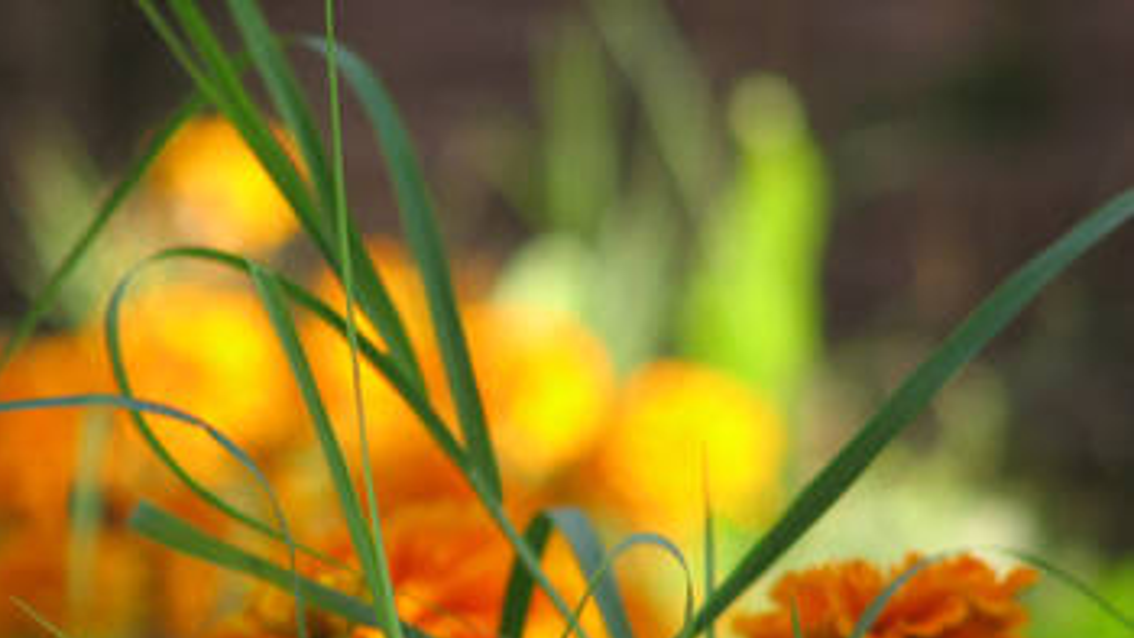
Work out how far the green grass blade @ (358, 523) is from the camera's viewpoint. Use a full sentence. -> The camera sees the green grass blade @ (358, 523) at a depth of 13.5 in.
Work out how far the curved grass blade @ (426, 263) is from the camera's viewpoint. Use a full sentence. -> The camera sees the curved grass blade @ (426, 263) at a depth of 15.6 in.
